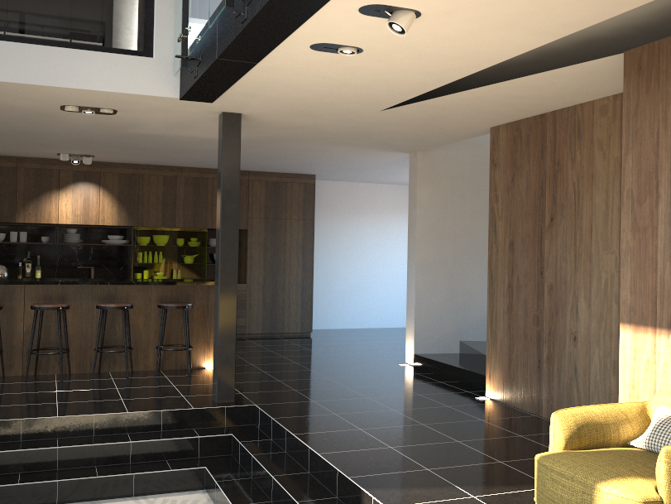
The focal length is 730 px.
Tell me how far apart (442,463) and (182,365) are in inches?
175

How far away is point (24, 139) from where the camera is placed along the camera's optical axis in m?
8.87

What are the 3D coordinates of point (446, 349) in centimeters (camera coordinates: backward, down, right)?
(-931, 124, 141)

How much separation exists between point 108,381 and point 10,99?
3048mm

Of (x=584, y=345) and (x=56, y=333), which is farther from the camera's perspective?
(x=56, y=333)

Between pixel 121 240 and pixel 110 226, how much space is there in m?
0.36

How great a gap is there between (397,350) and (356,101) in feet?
17.3

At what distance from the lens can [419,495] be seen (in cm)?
435

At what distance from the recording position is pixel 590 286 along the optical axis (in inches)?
233

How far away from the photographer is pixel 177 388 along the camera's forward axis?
7.47 meters

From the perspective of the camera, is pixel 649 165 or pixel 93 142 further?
pixel 93 142

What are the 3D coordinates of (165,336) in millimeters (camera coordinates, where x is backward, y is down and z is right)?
(-8578, 982, -1984)

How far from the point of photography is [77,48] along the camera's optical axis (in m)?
5.98

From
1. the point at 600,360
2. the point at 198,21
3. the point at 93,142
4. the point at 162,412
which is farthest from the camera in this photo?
the point at 93,142

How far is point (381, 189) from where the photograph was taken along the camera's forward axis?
13697 millimetres

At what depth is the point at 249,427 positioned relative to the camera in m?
6.65

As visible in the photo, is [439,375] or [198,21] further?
[439,375]

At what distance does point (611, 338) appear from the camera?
5.69 meters

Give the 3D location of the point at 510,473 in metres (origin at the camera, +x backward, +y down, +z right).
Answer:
(-4.80, 1.45, 1.14)

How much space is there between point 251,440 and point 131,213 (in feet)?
19.6

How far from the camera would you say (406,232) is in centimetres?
1390

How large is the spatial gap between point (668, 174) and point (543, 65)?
225 centimetres

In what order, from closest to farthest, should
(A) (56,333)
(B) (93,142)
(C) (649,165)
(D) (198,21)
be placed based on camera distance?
(C) (649,165) < (D) (198,21) < (A) (56,333) < (B) (93,142)
